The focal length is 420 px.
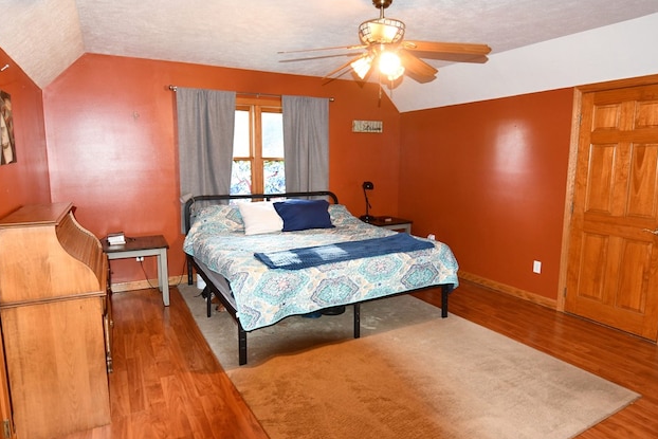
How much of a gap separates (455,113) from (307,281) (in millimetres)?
3119

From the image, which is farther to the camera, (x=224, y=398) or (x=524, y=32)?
(x=524, y=32)

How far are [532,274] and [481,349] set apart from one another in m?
1.51

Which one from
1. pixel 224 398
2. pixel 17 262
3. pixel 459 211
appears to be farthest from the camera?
pixel 459 211

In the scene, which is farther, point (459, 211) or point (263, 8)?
point (459, 211)

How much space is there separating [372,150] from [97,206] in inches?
133

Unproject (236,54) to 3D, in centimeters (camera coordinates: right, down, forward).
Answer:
(-90, -161, 410)

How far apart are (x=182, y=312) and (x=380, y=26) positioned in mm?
2980

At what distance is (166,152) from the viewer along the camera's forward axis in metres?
4.51

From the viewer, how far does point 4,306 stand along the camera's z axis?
2069 mm

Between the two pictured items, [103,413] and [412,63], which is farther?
[412,63]

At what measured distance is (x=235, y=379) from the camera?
276 cm

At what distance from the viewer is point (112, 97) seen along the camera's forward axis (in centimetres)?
419

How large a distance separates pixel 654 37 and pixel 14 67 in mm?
4420

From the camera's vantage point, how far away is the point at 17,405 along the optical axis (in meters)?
2.15

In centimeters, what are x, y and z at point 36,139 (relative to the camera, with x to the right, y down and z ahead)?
(-241, -66, 348)

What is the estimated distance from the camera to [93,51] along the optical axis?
399cm

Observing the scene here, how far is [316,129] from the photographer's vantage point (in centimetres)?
520

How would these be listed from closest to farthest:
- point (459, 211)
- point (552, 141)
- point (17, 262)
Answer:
point (17, 262)
point (552, 141)
point (459, 211)

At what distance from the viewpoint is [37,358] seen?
2.16 metres

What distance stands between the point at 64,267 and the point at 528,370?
2926 millimetres

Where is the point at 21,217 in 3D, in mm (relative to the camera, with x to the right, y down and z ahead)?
(-1676, -11, 2305)

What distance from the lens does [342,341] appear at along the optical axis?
3.33m
